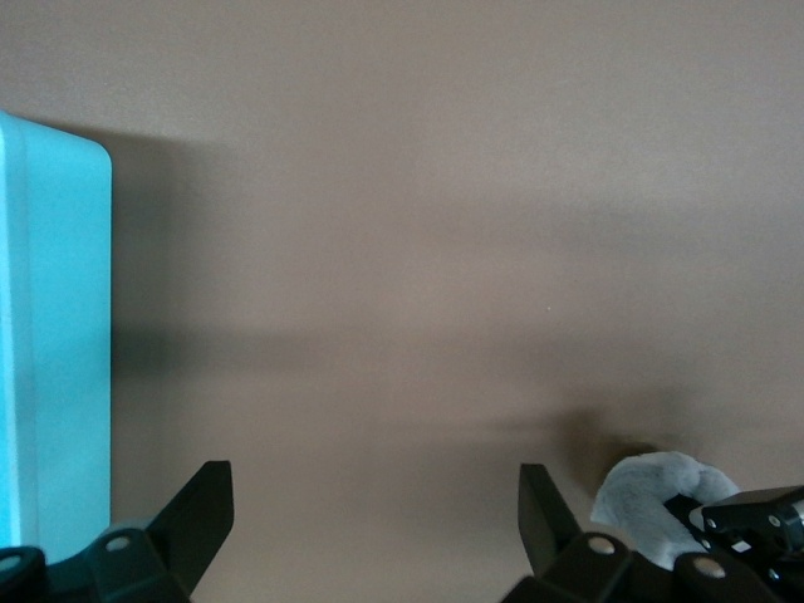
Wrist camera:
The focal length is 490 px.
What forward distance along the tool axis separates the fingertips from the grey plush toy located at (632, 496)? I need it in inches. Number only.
6.1

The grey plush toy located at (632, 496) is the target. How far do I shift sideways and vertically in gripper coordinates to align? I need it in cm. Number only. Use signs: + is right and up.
+16.2, -7.9

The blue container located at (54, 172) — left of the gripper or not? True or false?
true

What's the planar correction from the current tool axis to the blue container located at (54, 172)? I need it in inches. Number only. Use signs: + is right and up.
-5.8, +4.6

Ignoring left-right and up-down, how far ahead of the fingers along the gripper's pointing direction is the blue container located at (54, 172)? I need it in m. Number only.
0.064

